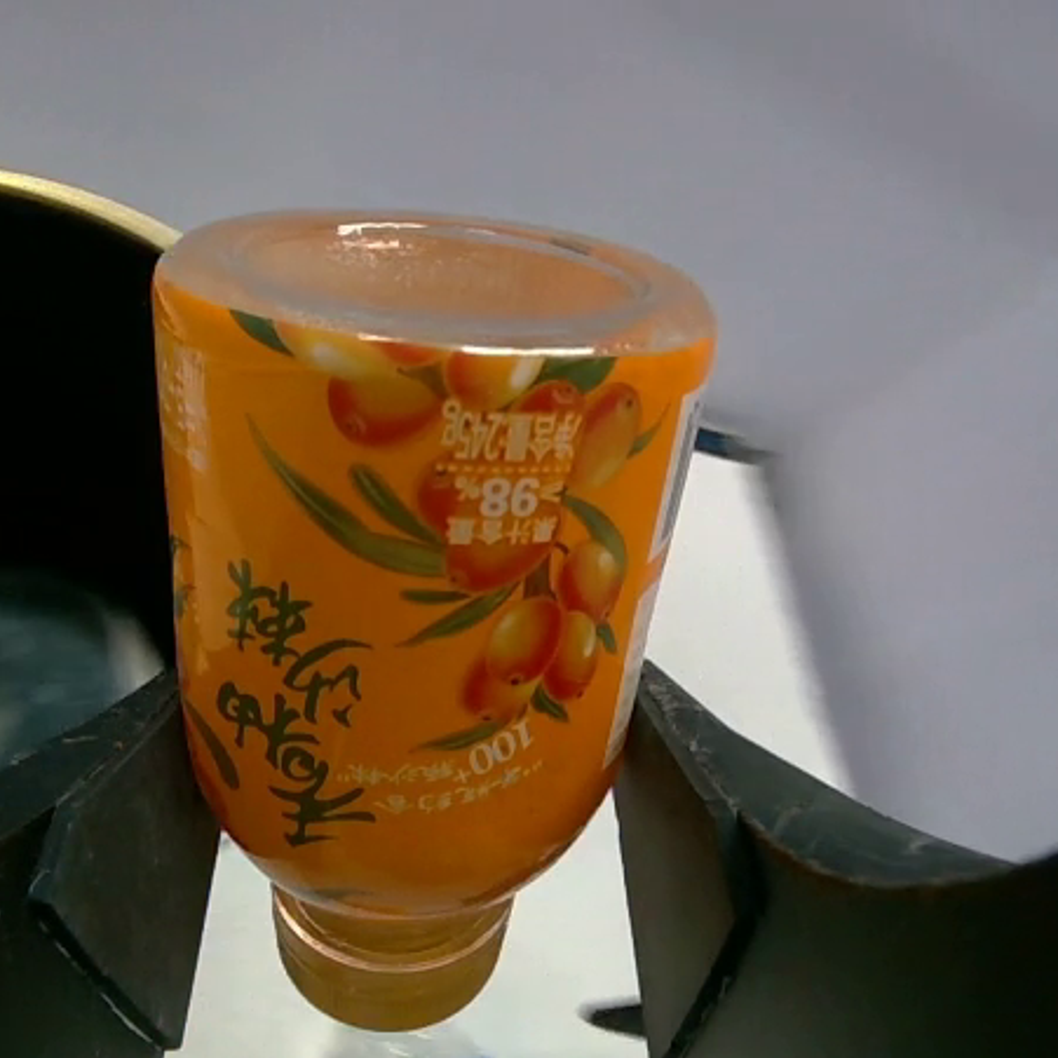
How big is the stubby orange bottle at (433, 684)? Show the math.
True size: about 12.2 cm
Endpoints: (433, 216), (433, 1021)
Apparent size = 1021 - 216 = 805 px
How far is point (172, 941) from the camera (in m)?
0.114
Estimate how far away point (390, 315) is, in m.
0.085
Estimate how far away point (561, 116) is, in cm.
57.3
